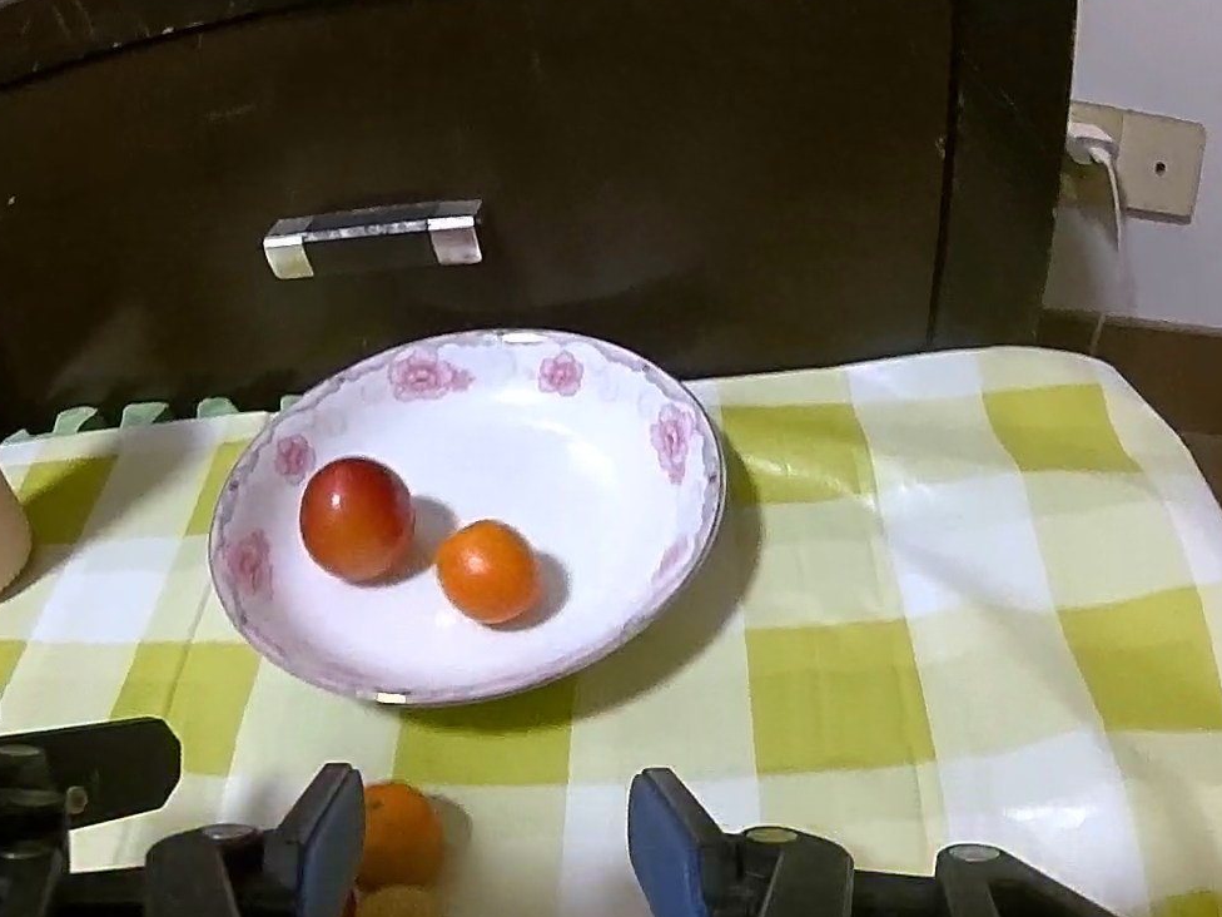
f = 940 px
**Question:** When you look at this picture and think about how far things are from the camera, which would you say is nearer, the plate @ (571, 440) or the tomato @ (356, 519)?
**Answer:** the tomato

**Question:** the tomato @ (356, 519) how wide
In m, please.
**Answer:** approx. 0.042 m

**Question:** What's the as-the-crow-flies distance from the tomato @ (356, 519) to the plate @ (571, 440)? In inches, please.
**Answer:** approx. 4.0 in

